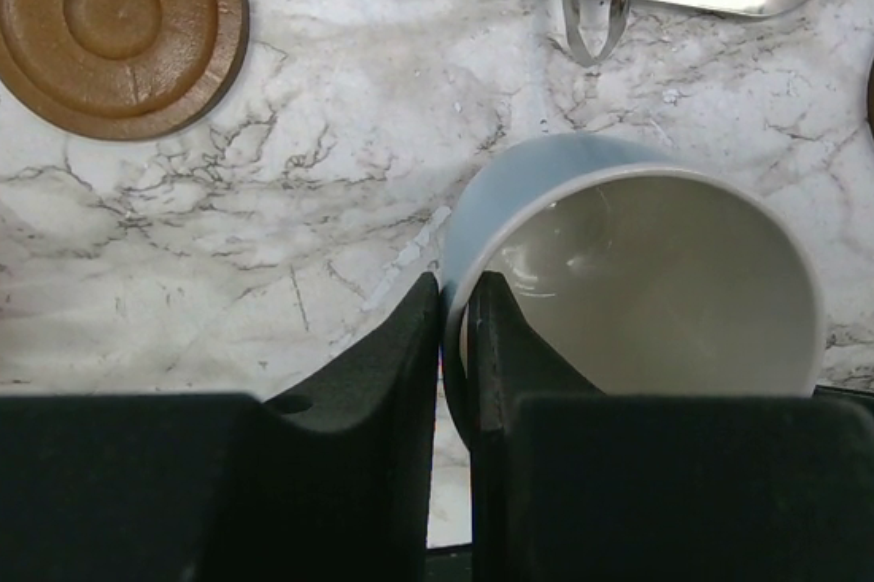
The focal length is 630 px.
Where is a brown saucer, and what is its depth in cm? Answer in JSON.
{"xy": [112, 2], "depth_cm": 26.2}
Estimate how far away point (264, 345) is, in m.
0.29
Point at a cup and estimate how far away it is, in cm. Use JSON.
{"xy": [666, 283], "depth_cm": 18.6}
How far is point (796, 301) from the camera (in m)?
0.14
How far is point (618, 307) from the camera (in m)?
0.20
